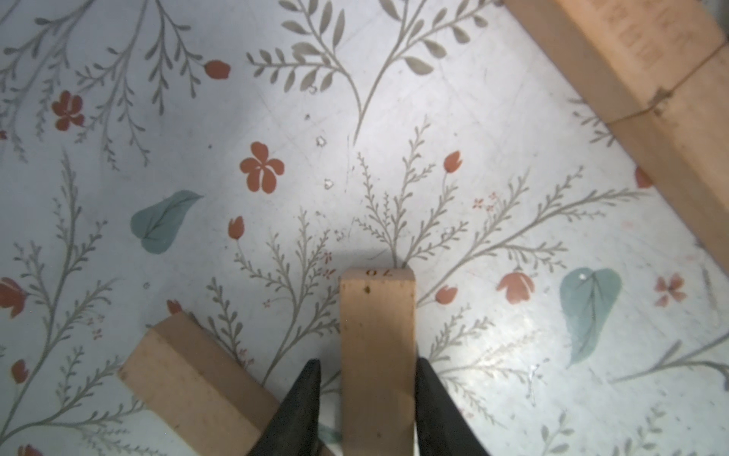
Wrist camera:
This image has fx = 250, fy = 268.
point (92, 298) observed depth (centimetres):
10.6
the tan plank seen at (377, 356) observed depth (centimetres):
8.2
point (542, 380) observed depth (centimetres):
9.2
point (627, 183) observed depth (centimetres):
8.2
